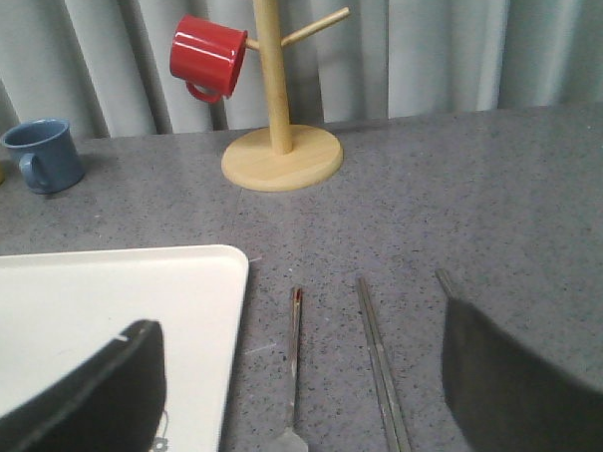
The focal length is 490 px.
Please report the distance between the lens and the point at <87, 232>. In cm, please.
Looks like 51.3cm.
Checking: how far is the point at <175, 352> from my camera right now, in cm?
I'd say 37.3cm.
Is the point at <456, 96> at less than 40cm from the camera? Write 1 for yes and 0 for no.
0
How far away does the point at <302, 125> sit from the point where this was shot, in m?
The depth is 0.649m.
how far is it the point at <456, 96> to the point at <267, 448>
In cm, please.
My estimate is 53.5cm.
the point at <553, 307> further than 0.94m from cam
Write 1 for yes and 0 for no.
0
